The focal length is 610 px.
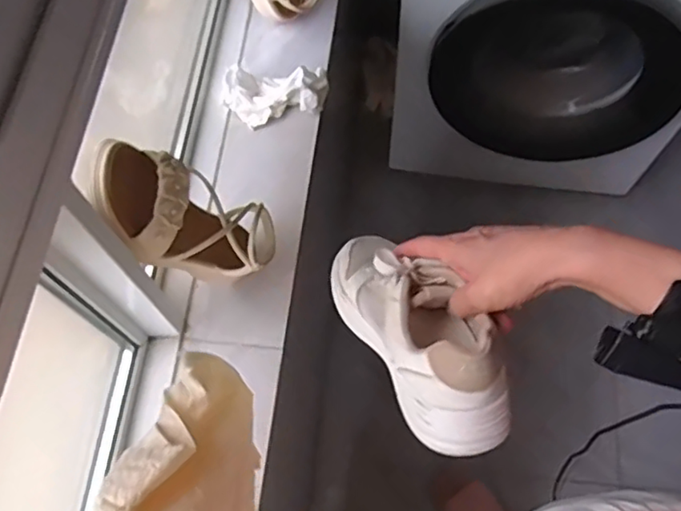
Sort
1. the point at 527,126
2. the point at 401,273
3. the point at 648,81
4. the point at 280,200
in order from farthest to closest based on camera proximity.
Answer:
1. the point at 527,126
2. the point at 648,81
3. the point at 280,200
4. the point at 401,273

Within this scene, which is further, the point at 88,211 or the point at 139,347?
the point at 139,347

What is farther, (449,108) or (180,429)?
(449,108)

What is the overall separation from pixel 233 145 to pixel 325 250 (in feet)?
2.170

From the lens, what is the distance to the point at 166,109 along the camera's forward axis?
2.970 feet

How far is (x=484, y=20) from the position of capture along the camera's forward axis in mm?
1120

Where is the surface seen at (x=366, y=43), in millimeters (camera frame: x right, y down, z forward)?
(72, -589, 1708)

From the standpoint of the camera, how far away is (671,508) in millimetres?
434

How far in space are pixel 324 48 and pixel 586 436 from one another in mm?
955

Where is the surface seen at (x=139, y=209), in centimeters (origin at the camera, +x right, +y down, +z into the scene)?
(-19.6, -4.5, 59.9)

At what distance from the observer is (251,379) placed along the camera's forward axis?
73.5 cm

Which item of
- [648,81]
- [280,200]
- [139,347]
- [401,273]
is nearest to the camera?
[401,273]

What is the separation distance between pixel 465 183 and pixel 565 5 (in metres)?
0.536

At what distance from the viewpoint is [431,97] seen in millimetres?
1276

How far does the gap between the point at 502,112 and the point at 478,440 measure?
0.934 m

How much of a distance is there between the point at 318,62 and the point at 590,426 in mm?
938

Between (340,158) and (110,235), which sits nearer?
(110,235)

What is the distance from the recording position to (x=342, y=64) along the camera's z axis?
4.758 ft

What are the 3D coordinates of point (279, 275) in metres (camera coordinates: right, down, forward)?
(-0.081, 0.026, 0.808)

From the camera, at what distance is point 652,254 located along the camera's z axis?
0.405m

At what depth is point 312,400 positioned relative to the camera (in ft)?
4.719

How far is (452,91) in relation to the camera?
1236mm

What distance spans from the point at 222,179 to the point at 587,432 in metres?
0.952
